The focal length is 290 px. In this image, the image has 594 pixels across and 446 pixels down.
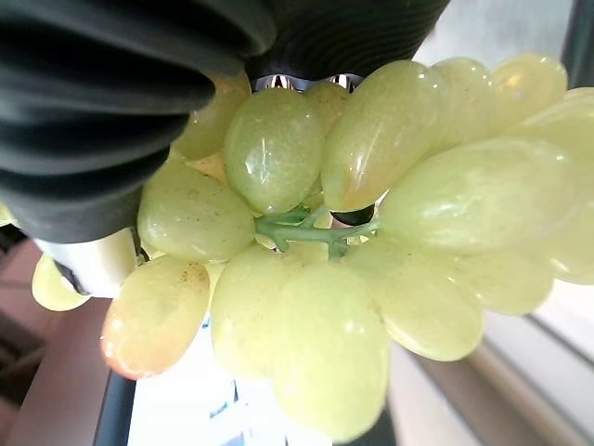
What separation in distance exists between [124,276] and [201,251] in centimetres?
2.0

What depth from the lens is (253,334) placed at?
70 mm

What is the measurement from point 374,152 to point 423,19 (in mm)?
32

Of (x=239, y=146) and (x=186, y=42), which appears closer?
(x=186, y=42)

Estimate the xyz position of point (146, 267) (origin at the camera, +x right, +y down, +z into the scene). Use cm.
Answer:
(-3.4, 0.7, 7.3)

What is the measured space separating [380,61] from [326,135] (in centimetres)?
2.6

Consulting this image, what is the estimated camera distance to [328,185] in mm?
76

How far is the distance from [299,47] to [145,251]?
63 millimetres

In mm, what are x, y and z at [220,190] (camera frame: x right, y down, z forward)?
(-16, -12, 77)

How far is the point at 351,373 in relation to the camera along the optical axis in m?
0.06

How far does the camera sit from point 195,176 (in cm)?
7.5

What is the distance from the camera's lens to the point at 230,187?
80 millimetres

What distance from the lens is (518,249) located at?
2.76 inches

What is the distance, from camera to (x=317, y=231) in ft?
0.27

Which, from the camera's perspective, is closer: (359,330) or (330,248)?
(359,330)

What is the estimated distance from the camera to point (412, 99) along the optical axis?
0.07m

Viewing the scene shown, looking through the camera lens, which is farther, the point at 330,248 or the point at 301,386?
the point at 330,248

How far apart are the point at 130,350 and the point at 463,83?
0.10 metres

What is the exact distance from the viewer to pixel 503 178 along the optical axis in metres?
0.06

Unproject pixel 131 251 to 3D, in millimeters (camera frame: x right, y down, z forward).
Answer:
(-37, 3, 71)

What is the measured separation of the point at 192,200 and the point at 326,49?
4.9 centimetres
